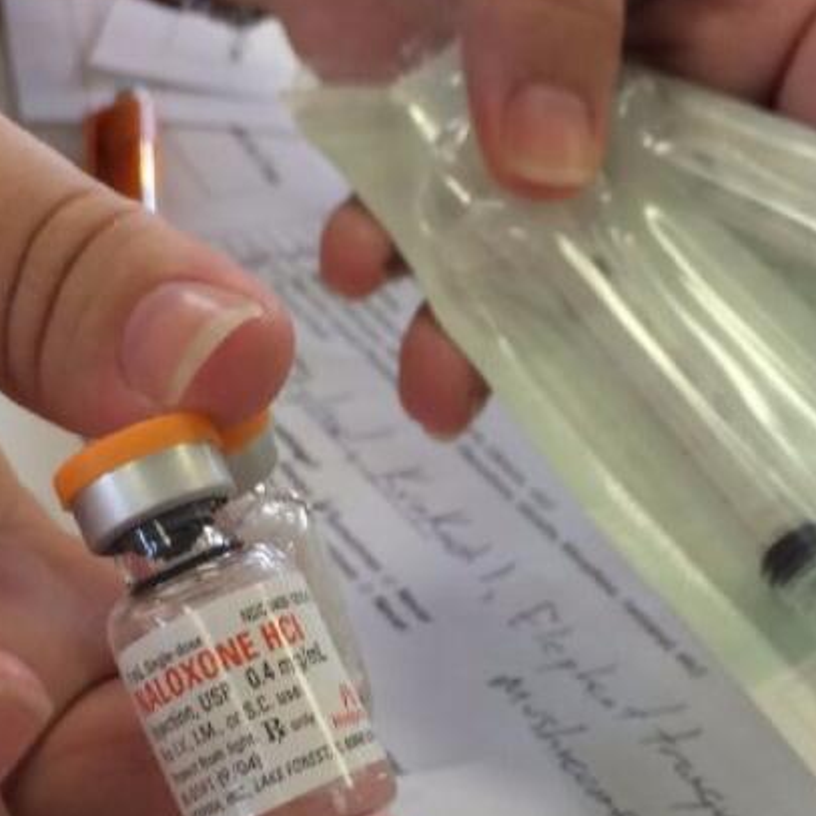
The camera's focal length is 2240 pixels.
The glass vial seen at (221, 650) lies at a distance from the orange flip-top cap seen at (131, 450) of about 2.1 cm.
The longest visible dimension of the orange flip-top cap seen at (131, 450) is 1.4 cm.
In this image, the depth of the glass vial seen at (221, 650) is roughly 19.2 cm.
